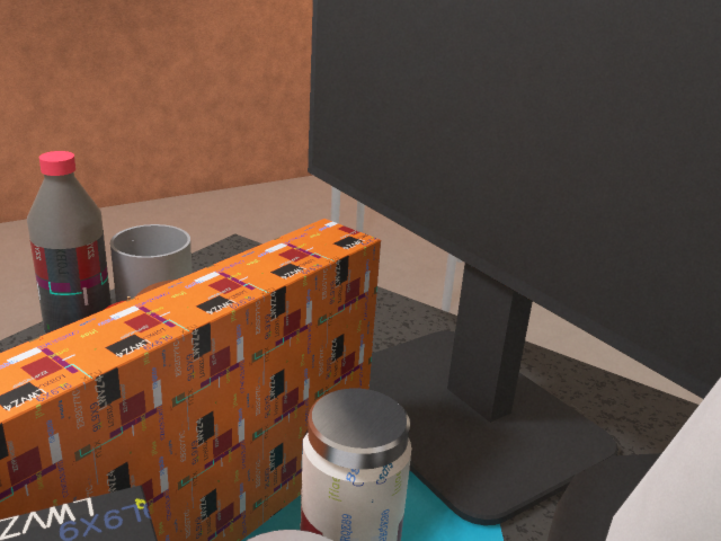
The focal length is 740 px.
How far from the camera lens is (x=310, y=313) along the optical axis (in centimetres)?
49.0

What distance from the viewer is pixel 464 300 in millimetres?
629

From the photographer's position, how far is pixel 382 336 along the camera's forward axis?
76.9cm

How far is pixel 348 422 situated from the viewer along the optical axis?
1.381 ft

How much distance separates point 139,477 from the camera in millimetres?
410

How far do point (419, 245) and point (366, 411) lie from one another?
2.41 m

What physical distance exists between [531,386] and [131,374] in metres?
0.42

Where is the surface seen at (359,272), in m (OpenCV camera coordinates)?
(-0.001, 0.001, 0.521)

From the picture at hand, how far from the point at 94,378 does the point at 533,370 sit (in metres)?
0.48

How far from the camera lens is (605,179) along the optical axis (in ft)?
1.56

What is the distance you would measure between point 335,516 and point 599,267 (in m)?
0.23

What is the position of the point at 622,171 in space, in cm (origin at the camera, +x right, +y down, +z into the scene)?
(16.1, -6.1, 46.6)

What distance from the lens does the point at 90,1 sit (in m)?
2.62

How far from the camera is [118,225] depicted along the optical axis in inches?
110.94

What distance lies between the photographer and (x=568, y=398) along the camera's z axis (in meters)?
0.69

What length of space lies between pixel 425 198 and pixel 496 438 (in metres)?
0.21

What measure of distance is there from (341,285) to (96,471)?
7.98 inches

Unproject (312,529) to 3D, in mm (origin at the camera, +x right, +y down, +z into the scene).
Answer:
(-28, 153, 437)
